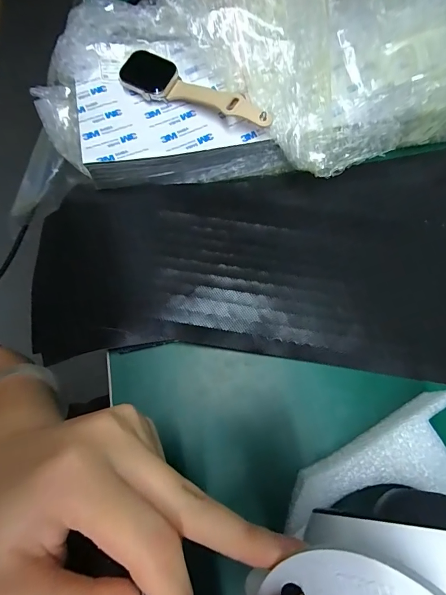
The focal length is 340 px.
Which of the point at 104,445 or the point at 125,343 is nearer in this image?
the point at 104,445

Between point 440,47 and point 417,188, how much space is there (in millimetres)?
108

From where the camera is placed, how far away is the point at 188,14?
0.859 feet

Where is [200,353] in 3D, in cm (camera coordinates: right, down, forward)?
(-1.5, 4.0, 25.0)

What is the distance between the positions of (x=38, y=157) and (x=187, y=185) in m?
0.181

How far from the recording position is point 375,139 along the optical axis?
0.804 feet

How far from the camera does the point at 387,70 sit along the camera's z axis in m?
0.266

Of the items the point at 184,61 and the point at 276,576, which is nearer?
the point at 276,576

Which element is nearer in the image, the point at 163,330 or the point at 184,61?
the point at 163,330

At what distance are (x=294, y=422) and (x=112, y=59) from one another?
1.053 feet

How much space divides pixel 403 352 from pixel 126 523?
0.205 meters

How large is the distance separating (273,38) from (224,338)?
233mm

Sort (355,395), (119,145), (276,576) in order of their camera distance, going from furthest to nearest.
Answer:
1. (119,145)
2. (355,395)
3. (276,576)

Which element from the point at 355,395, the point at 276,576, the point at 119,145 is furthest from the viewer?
the point at 119,145

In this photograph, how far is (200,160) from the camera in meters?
0.273

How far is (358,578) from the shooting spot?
0.099 meters

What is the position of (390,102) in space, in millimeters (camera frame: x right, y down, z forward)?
(125, -144, 240)

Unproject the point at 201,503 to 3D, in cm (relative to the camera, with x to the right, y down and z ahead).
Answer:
(-0.7, 7.4, 12.7)

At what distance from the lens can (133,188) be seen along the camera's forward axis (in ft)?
0.950

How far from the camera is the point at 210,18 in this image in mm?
256

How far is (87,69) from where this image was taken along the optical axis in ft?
0.937

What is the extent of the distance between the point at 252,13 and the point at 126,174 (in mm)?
157

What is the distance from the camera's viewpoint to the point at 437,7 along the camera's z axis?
26.6 cm
